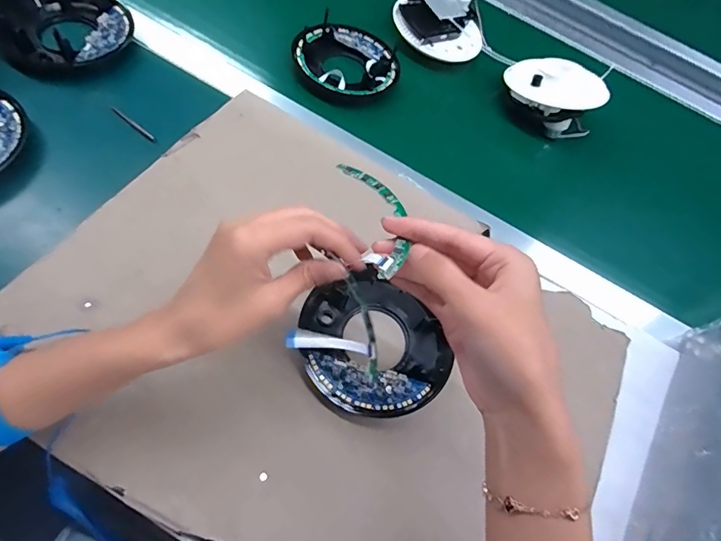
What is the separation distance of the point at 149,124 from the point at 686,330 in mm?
578

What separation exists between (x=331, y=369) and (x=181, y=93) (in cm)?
33.2

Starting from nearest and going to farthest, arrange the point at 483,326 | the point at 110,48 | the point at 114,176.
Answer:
the point at 483,326 → the point at 114,176 → the point at 110,48

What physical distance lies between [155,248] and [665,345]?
19.10 inches

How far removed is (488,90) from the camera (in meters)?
0.61

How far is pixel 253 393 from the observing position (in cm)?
33.8

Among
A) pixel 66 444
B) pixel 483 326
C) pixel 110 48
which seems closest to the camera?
pixel 483 326

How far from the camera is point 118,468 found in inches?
11.49

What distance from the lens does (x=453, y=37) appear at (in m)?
0.57

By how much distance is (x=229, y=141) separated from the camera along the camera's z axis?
44.3 centimetres

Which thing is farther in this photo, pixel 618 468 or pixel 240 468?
pixel 618 468

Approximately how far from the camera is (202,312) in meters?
0.24

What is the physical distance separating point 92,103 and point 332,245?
34.2 centimetres

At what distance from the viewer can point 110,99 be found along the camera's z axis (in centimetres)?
44.0

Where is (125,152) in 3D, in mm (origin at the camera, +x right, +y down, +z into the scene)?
(-225, -112, 415)

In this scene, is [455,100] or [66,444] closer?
[66,444]

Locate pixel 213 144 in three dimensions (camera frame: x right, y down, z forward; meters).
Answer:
(-0.148, -0.127, 0.438)

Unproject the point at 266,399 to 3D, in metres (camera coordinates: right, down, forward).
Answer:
(-0.073, 0.100, 0.338)

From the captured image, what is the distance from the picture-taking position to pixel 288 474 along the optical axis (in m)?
0.31

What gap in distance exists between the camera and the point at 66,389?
9.62 inches

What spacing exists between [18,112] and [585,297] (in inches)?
21.96

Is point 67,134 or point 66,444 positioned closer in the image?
point 66,444

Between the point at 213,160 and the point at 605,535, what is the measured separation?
47.0cm
